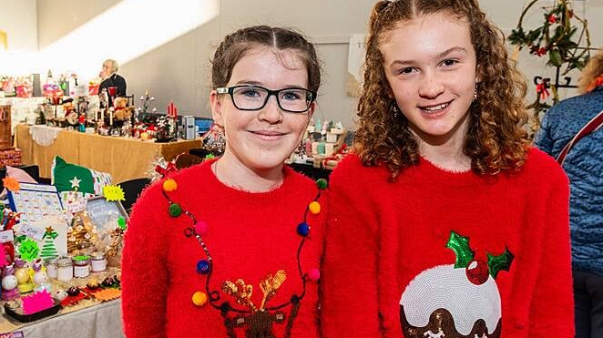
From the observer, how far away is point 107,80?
6.71 metres

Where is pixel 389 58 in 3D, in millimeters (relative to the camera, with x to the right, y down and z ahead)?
(190, -238, 1162)

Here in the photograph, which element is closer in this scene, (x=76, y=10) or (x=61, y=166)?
(x=61, y=166)

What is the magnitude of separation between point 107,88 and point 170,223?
5.80 meters

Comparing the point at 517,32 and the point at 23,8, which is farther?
the point at 23,8

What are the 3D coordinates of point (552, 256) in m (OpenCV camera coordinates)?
(0.54, 0.19, 1.16)

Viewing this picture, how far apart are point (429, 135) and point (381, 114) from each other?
12cm

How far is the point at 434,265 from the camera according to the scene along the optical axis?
115 cm

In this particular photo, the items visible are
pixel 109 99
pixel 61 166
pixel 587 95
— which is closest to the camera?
pixel 587 95

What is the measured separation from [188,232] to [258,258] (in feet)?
0.52

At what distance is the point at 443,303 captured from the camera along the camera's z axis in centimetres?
114

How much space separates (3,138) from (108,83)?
146 cm

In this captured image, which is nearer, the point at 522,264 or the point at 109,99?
the point at 522,264

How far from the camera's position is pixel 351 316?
3.80 feet

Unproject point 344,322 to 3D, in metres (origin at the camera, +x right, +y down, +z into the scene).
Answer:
(0.09, 0.33, 1.16)

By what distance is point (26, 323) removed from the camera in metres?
1.57

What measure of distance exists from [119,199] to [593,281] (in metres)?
1.87

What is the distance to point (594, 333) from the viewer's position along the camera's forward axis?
78.7 inches

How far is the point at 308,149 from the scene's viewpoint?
479 centimetres

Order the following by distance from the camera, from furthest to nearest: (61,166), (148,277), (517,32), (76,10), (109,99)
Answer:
(76,10), (109,99), (517,32), (61,166), (148,277)

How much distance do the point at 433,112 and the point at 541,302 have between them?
1.56 ft

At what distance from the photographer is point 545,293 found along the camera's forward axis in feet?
3.80

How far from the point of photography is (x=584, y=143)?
198 centimetres
